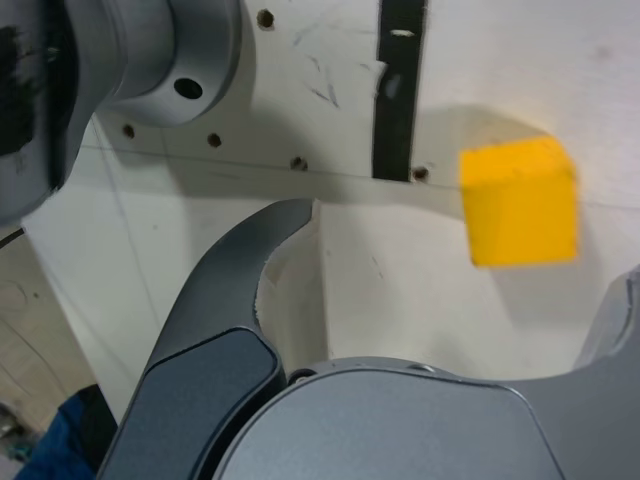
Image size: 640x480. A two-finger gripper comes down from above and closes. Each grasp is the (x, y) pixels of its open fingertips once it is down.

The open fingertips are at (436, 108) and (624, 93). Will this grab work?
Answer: No

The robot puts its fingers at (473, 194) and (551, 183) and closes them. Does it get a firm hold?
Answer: No

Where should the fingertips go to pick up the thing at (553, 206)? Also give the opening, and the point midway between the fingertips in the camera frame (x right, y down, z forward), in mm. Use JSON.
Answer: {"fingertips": [[440, 201], [592, 180]], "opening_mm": 63, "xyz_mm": [88, -22, 176]}

